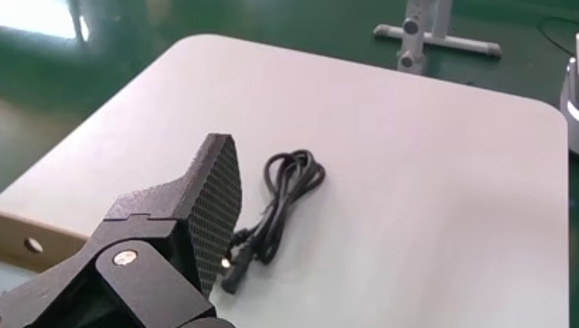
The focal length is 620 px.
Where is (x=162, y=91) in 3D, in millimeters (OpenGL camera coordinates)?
(-162, 97, -838)

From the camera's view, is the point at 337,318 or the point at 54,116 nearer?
the point at 337,318

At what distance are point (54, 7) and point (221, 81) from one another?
6.847 feet

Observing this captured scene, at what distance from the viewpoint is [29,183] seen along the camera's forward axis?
0.696m

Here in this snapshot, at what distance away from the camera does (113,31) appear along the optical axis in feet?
8.273

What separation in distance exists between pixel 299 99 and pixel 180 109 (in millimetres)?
151

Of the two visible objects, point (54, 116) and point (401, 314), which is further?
point (54, 116)

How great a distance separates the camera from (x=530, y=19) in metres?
2.776

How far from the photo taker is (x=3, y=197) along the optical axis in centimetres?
68.0

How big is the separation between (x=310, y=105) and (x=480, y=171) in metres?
0.240

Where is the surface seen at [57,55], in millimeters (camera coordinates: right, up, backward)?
(-831, 401, -2376)

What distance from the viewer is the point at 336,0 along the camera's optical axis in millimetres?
2746

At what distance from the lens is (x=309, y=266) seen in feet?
1.968

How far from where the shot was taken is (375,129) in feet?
2.532

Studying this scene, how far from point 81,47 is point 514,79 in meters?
1.664

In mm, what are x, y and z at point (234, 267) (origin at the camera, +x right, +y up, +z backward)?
(-47, -93, -585)

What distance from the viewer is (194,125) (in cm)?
78.0

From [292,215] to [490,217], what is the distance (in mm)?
211

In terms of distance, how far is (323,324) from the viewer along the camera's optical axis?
21.60 inches

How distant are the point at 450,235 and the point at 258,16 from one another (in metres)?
2.146
